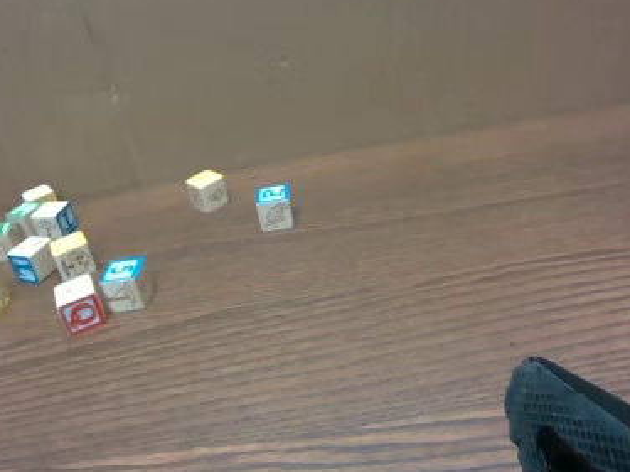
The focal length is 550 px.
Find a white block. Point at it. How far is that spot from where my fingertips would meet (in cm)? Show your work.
Where the fingertips would meet: at (248, 383), depth ≈ 9.5 cm
White block: at (275, 194), depth ≈ 48.3 cm
Ahead = object depth - fingertip depth = 48.3 - 9.5 = 38.8 cm
Right of the fingertips ≈ 2.3 cm
Down from the fingertips ≈ -2.4 cm
Total distance = √(ahead² + right² + down²) = √(38.8² + 2.3² + (-2.4)²) = 38.9 cm
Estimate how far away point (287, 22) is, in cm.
55.9
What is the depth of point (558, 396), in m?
0.081
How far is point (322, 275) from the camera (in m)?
0.419
